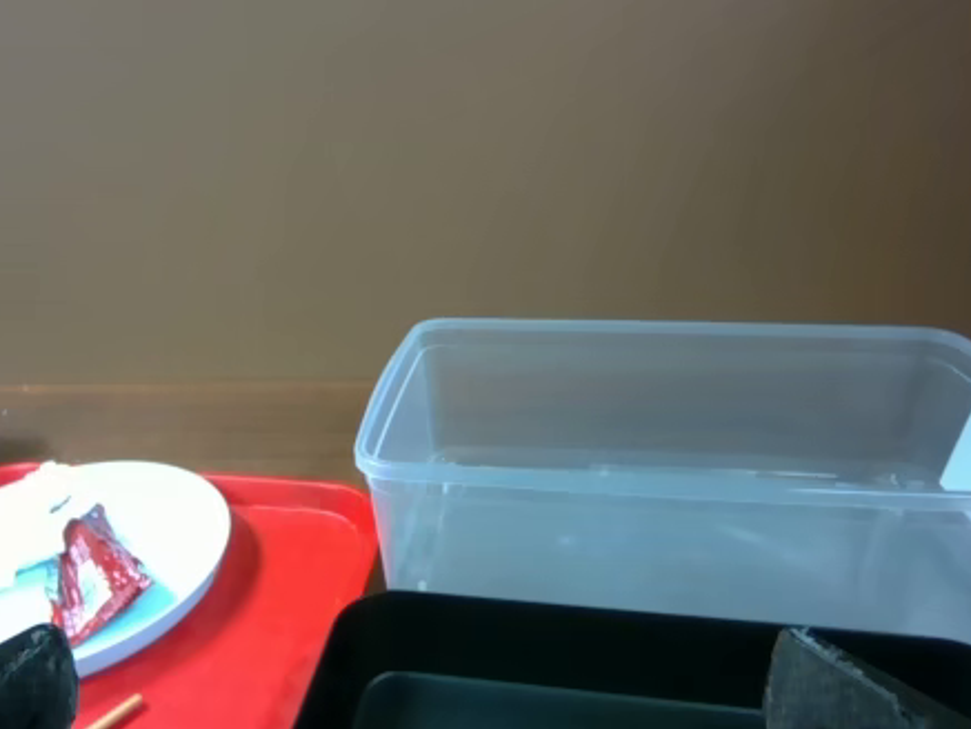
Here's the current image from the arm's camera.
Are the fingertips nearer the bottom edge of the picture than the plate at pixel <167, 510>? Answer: Yep.
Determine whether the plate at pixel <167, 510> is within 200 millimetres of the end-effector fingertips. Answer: Nope.
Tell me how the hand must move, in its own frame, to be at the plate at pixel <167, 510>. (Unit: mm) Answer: 156 millimetres to the left; 173 millimetres down; 299 millimetres forward.
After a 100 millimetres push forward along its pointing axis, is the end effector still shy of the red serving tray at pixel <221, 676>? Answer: Yep.
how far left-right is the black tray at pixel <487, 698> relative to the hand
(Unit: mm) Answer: 29 millimetres to the right.
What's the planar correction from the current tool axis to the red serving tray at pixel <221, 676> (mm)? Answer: 93 millimetres to the left; 184 millimetres down.
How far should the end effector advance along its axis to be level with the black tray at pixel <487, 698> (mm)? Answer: 161 millimetres.
